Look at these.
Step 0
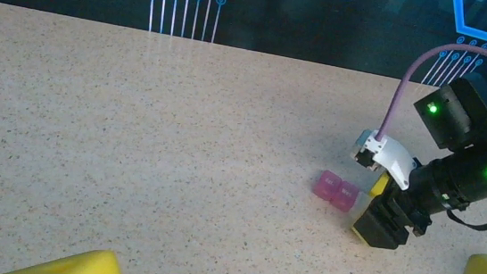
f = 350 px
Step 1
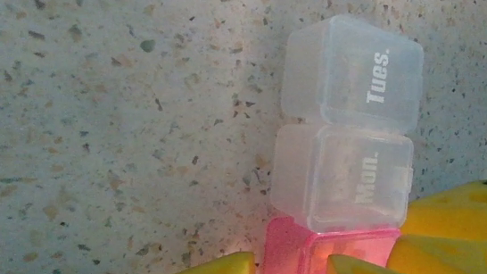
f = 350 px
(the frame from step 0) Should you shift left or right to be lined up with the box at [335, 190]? Right
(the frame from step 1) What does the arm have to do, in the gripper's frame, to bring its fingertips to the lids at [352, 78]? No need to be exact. 2 cm right / 5 cm up / 2 cm forward
